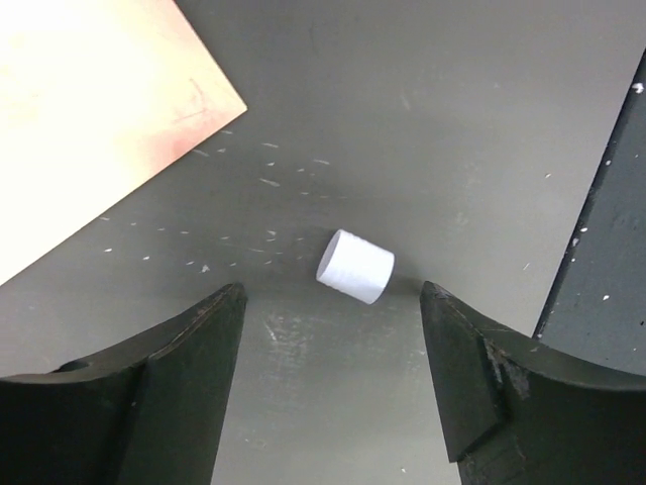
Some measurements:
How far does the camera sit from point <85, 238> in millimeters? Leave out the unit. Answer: 144
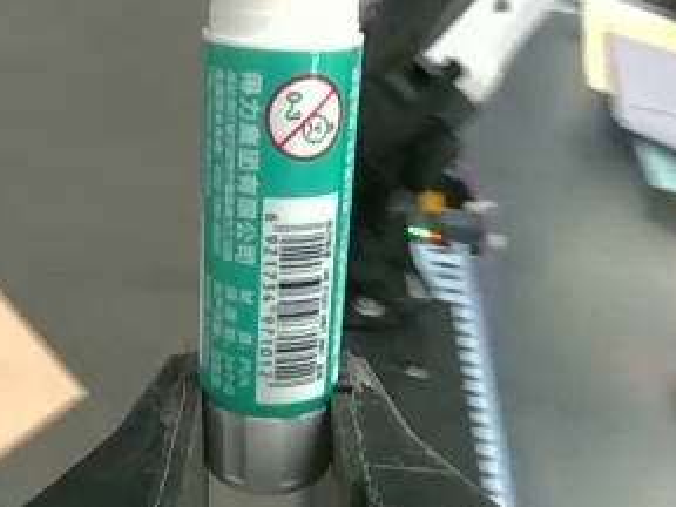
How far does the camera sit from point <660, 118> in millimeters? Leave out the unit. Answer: 795
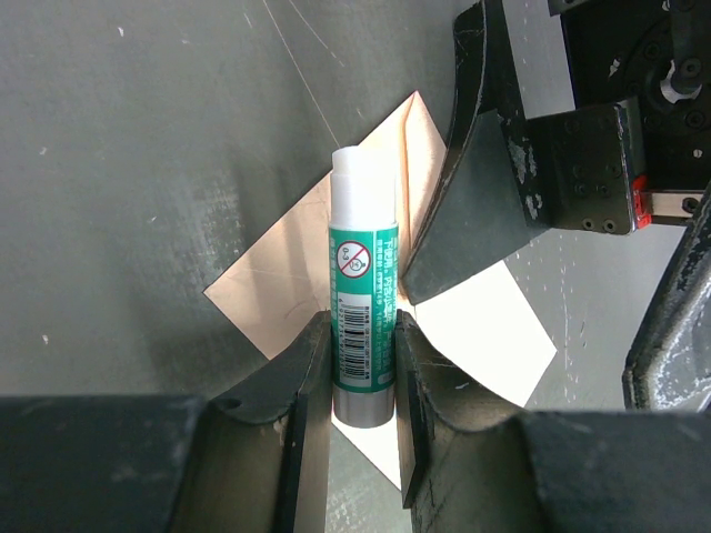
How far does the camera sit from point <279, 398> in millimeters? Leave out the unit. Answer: 79
